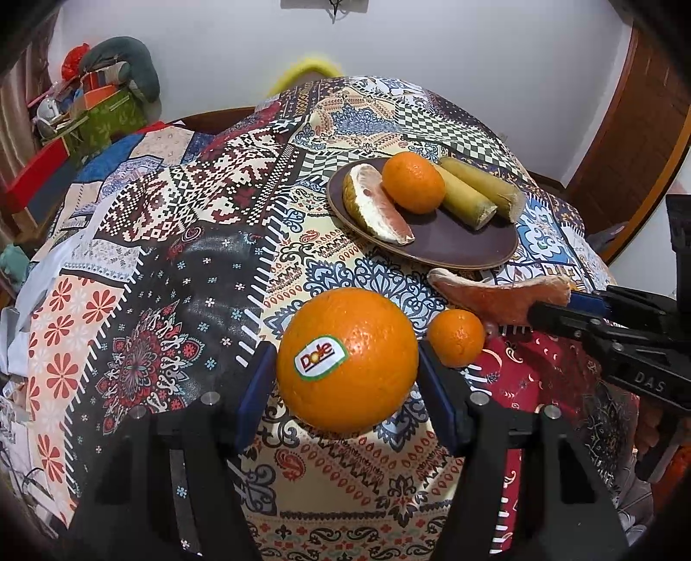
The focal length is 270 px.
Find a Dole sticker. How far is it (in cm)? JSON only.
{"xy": [319, 357], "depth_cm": 9.1}
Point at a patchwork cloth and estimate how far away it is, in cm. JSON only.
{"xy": [173, 259], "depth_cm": 17.2}
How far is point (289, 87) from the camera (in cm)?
109.4
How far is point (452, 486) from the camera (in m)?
0.098
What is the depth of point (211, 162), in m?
0.252
